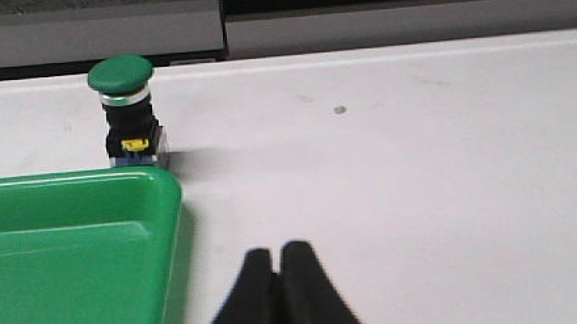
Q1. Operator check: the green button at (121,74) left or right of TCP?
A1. left

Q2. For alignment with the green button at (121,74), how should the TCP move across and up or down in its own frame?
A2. 9.3 cm left, 3.7 cm down

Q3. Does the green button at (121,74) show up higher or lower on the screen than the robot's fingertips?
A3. higher

